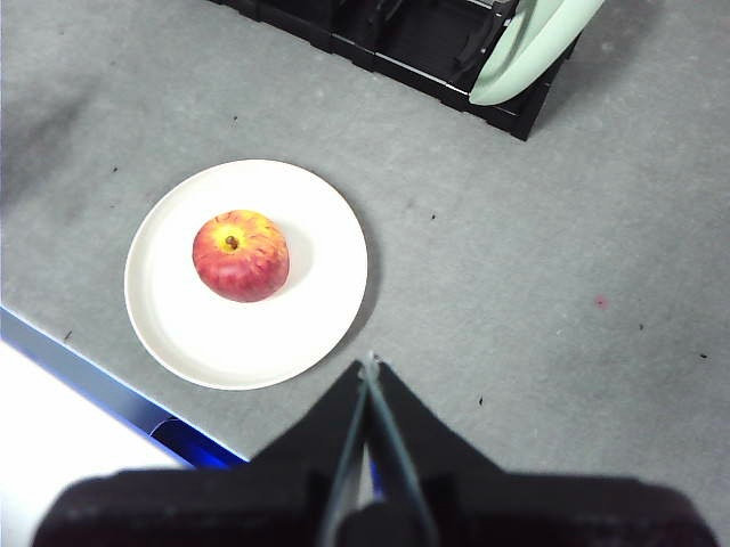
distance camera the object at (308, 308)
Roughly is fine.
Approximately 17 inches

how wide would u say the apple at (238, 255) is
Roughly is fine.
Approximately 3 inches

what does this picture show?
A wrist camera view looking down at a red and yellow apple on a white plate, with a black rack and a pale green item at the top edge.

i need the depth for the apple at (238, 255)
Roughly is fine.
Approximately 15 inches

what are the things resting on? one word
Table

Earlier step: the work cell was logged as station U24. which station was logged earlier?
Station U24

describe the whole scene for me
A round white plate with a red and yellow apple sits on a grey, speckled surface. A black rack holding a pale green object is partly visible at the top, and dark gripper fingers come in from the bottom. There's a blue edge and a bright white area at the lower left.

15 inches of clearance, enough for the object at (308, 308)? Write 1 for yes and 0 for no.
1

